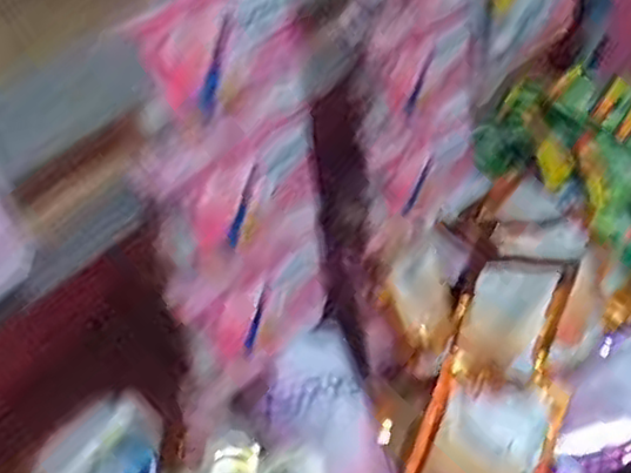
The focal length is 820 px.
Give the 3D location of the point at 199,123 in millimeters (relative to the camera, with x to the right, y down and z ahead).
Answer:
(-55, -54, 398)

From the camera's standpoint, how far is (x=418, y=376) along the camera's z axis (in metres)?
0.770

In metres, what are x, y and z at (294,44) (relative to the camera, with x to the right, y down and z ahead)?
(-0.011, -0.103, 0.441)

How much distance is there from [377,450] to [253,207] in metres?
0.336

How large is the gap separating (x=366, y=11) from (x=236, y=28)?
11.7cm

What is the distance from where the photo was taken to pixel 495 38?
0.620m

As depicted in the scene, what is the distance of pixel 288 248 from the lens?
49.1cm

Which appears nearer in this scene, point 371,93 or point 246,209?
point 246,209

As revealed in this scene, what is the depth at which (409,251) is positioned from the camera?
29.41 inches

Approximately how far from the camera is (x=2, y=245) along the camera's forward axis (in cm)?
33.9

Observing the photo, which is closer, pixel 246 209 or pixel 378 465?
pixel 246 209

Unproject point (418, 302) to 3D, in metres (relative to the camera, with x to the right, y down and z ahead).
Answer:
(0.096, 0.061, 0.760)

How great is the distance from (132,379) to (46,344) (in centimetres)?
8.3

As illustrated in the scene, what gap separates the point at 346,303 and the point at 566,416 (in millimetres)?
222

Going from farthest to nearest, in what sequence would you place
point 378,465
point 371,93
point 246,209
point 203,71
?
1. point 378,465
2. point 371,93
3. point 246,209
4. point 203,71

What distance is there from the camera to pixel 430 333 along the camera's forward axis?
0.758 m

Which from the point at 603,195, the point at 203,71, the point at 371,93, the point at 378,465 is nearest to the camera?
the point at 203,71

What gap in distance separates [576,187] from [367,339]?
1.019 feet

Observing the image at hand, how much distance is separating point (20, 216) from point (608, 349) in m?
0.558

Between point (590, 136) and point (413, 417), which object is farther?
point (590, 136)

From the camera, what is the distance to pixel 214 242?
44.4 centimetres

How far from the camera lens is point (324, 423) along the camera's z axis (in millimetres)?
695

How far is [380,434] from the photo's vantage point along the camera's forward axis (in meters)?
0.721
